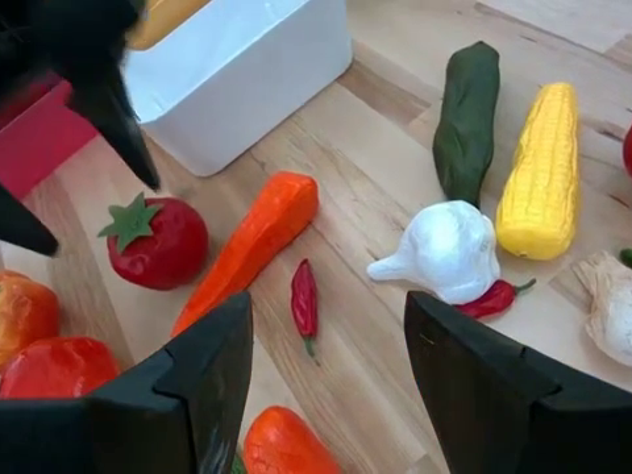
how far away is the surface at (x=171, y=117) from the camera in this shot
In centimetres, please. ~30.0 centimetres
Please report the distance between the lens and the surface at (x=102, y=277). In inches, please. ~13.8 inches
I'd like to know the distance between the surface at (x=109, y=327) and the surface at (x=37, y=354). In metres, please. ~0.067 metres
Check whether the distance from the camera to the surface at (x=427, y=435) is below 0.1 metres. nope
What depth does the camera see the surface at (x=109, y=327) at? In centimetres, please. ~32.3 centimetres
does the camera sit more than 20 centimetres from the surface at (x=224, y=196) yep
